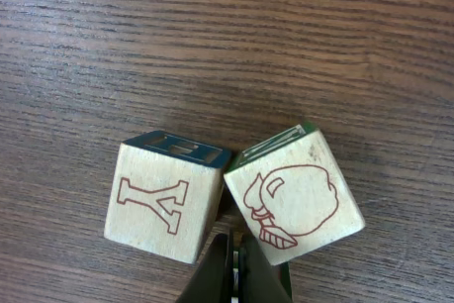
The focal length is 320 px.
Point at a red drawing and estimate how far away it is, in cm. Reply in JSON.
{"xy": [290, 216], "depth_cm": 8.7}
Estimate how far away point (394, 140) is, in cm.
11.1
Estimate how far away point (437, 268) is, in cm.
11.5
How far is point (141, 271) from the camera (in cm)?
12.9
